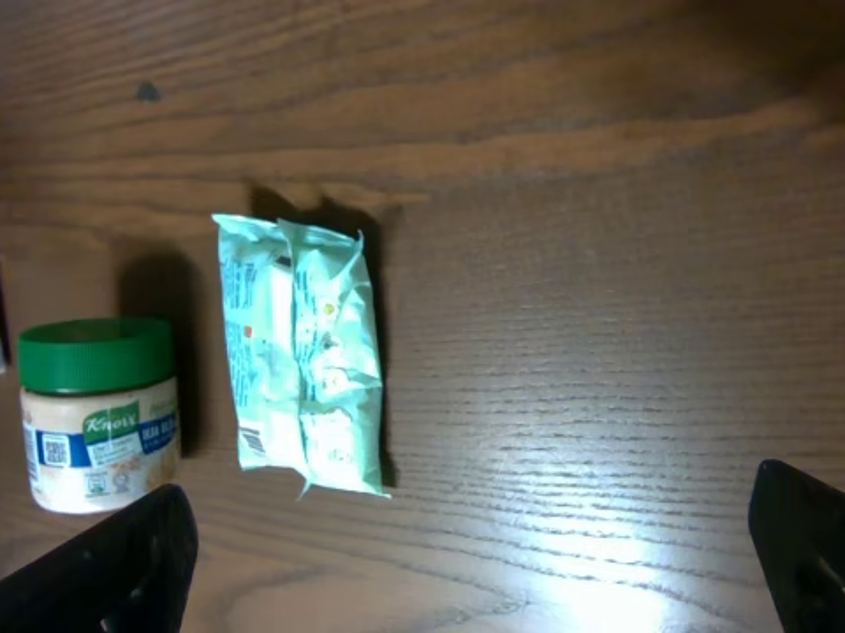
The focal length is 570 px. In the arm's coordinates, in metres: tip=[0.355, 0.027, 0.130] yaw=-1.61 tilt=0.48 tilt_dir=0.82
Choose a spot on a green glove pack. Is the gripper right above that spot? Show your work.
Green glove pack: pixel (300, 326)
Going straight down, the gripper lands at: (591, 362)
Gap right in the image ≈ -0.120 m
Gap up in the image ≈ 0.011 m
Image right, in the arm's axes = (cos(yaw), sin(yaw)) = (cos(-1.61), sin(-1.61)) = (-0.039, -0.999)
Image up, in the arm's axes = (-sin(yaw), cos(yaw)) = (0.999, -0.039)
Move = gap right × image right + gap up × image up = -0.120 × (-0.039, -0.999) + 0.011 × (0.999, -0.039) = (0.016, 0.119) m
Target = tip + move = (0.355, 0.027) + (0.016, 0.119) = (0.371, 0.146) m
Length of the move = √(0.016² + 0.119²) = 0.120 m
Lined up (within 0.02 m)? 0.120 ≥ 0.02, so no
